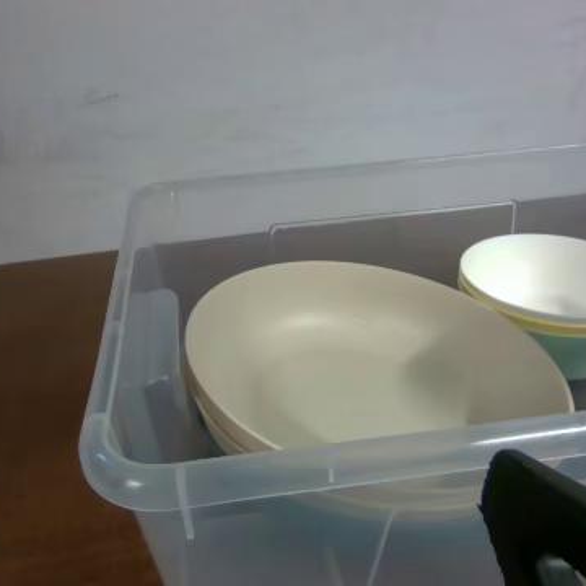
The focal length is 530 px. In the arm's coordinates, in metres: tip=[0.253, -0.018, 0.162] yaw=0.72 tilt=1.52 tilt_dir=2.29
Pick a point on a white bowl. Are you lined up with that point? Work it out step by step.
White bowl: at (342, 350)
Spot straight below the gripper: below the picture
Gap right in the picture: about 0.063 m
Gap up in the picture: about 0.232 m
Picture right, in the arm's axes = (cos(yaw), sin(yaw)) = (cos(0.72), sin(0.72)) = (0.752, 0.659)
Picture up, in the arm's axes = (-sin(yaw), cos(yaw)) = (-0.659, 0.752)
Move = gap right * picture right + gap up * picture up = 0.063 * (0.752, 0.659) + 0.232 * (-0.659, 0.752) = (-0.106, 0.216) m
Goal = tip + move = (0.253, -0.018) + (-0.106, 0.216) = (0.147, 0.198) m
Length of the move = sqrt((-0.106)^2 + 0.216^2) = 0.241 m
Lined up (within 0.02 m)? 0.241 >= 0.02, so no
